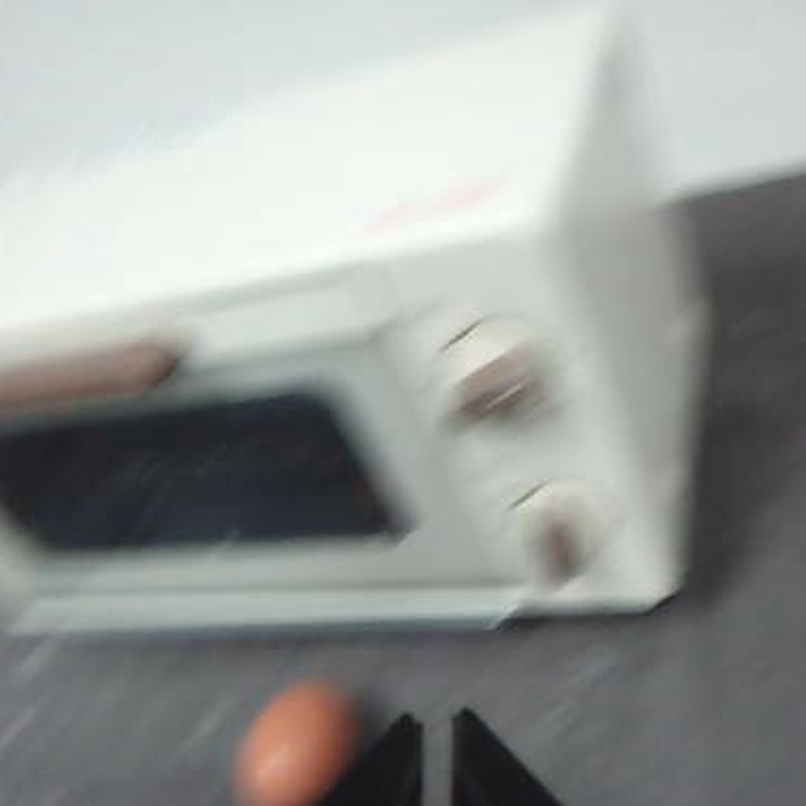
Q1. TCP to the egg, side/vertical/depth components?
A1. Using the gripper's own axes, the move from the fingertips to the egg is 5.3 centimetres left, 15.9 centimetres down and 22.4 centimetres forward.

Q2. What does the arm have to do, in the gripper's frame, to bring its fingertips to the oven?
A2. The gripper-frame move from the fingertips to the oven is 1.9 centimetres left, 4.2 centimetres up and 22.0 centimetres forward.

